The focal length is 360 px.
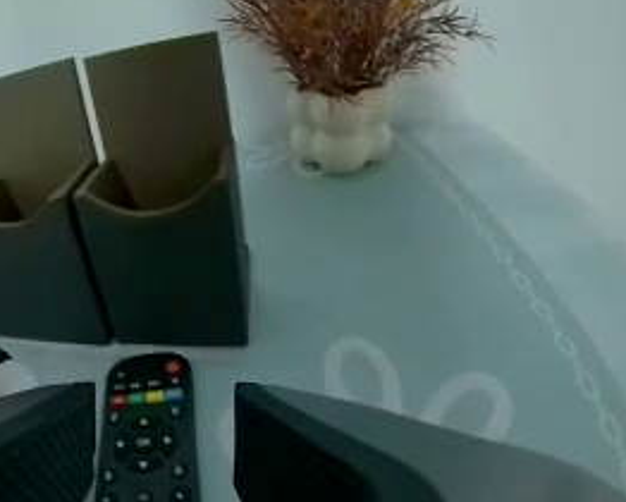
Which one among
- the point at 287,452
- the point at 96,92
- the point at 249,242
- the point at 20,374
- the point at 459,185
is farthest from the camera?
the point at 459,185

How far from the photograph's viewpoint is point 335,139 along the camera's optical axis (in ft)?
1.156

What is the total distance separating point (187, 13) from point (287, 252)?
294mm

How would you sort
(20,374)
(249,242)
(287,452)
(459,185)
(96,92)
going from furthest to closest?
(459,185) > (249,242) > (96,92) > (20,374) > (287,452)

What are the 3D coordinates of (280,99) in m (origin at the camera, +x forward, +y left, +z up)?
(0.414, 0.031, 0.180)

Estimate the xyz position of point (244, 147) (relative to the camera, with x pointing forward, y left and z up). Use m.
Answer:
(0.435, 0.080, 0.129)

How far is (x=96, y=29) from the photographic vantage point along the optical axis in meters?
0.321

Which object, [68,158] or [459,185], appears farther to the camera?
[459,185]

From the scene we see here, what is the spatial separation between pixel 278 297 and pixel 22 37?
0.441 m

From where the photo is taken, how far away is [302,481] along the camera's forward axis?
0.241ft

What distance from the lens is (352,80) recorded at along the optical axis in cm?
32.0

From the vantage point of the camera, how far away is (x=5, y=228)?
0.148 m

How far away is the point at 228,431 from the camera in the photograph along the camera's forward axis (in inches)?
6.53

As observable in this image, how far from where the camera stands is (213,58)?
17.1 cm

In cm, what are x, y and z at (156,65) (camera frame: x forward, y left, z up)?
(16.7, 7.9, 10.2)

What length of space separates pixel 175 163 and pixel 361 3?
0.210 meters

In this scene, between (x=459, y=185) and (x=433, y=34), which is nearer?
(x=433, y=34)

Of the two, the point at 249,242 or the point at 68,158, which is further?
the point at 249,242

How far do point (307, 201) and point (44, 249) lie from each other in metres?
0.230

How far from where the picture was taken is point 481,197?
1.113ft

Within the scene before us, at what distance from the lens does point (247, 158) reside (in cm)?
41.1

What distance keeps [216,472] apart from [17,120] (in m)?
0.230

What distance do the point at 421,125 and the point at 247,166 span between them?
0.781 ft
